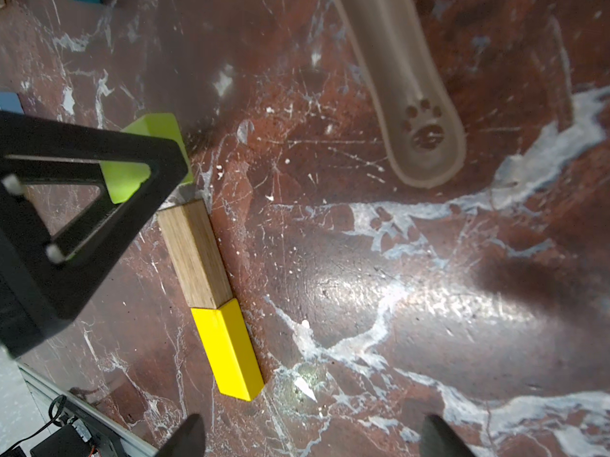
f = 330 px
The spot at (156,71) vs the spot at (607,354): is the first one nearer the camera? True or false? false
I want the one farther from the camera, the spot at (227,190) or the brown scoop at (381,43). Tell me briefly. My answer is the spot at (227,190).
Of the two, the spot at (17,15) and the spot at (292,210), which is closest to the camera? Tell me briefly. the spot at (292,210)
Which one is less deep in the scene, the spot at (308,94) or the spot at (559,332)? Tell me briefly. The spot at (559,332), it seems.
